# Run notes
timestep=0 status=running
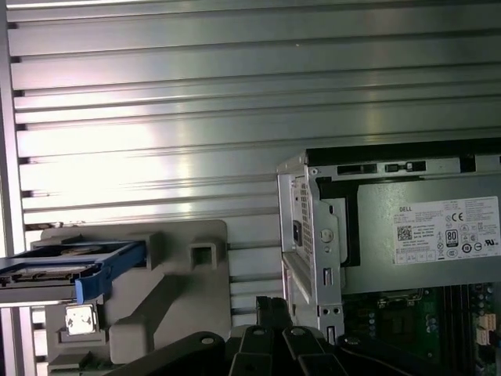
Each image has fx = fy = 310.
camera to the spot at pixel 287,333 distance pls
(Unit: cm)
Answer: It's about 10.9 centimeters away.
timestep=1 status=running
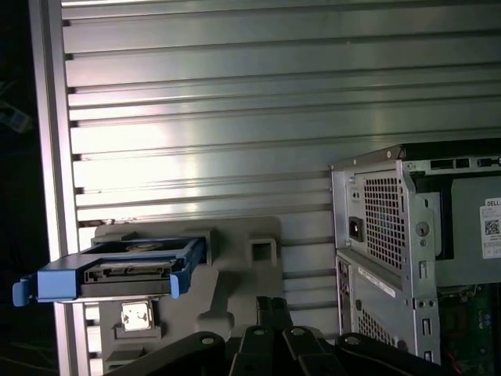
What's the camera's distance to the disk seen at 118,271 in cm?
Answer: I'd say 21.6 centimeters.
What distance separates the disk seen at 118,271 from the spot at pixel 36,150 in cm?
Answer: It comes to 121.4 centimeters.
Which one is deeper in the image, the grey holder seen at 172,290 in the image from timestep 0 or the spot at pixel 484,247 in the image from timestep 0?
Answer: Farther: the grey holder seen at 172,290 in the image from timestep 0
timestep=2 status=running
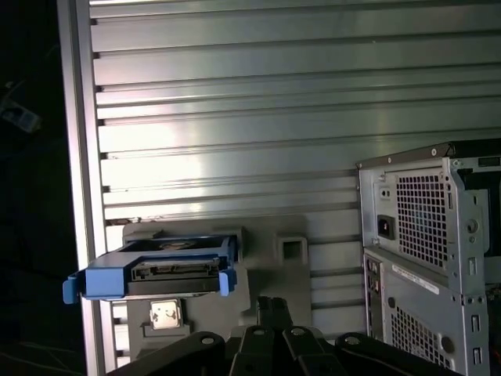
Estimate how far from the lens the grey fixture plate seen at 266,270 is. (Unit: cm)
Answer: Roughly 36.8 centimeters from the viewpoint.
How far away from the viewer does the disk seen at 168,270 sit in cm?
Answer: I'd estimate 21.6 centimeters.
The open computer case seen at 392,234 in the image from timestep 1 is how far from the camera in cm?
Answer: About 25.8 centimeters.
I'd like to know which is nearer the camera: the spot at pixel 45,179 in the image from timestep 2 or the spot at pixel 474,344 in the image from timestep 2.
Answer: The spot at pixel 474,344 in the image from timestep 2.
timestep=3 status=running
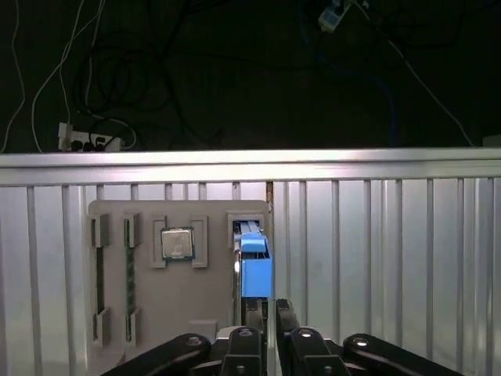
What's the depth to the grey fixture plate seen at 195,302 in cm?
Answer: Roughly 36.2 centimeters.
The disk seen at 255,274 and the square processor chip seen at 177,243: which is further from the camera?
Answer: The square processor chip, it's more distant.
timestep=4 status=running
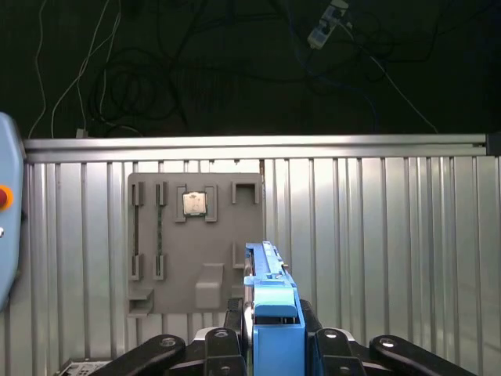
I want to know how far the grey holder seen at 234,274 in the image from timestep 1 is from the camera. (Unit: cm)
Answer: About 36.7 centimeters.
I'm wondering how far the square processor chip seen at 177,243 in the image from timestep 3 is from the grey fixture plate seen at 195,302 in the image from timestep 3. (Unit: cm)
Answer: Approximately 7.6 centimeters.
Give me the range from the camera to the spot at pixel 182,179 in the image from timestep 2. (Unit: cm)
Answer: 36.9 centimeters or so.
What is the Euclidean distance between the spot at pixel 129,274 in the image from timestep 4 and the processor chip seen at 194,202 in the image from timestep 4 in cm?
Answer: Close to 14.2 centimeters.
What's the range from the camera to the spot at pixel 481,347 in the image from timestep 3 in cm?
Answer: It's about 39.0 centimeters away.
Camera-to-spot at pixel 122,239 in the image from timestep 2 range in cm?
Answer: The depth is 36.4 centimeters.
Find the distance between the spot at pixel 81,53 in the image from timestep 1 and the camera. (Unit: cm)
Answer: Depth: 36.3 centimeters.
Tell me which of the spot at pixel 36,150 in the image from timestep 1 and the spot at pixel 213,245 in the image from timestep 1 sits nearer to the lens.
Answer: Should be the spot at pixel 213,245 in the image from timestep 1.
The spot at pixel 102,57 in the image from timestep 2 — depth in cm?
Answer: 36.4 centimeters, roughly.
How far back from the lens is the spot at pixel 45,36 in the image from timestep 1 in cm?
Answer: Its depth is about 36.2 centimeters.
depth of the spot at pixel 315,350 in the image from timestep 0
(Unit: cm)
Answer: Approximately 9.6 centimeters.
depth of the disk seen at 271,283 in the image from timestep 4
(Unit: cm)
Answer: 14.6 centimeters from the camera.
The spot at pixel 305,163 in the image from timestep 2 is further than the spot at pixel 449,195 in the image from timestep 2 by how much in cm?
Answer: Estimated 16.3 centimeters.
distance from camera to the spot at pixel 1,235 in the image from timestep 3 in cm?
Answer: Estimated at 35.6 centimeters.
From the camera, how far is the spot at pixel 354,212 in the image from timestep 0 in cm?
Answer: The camera is 20.3 centimeters from the spot at pixel 354,212 in the image from timestep 0.
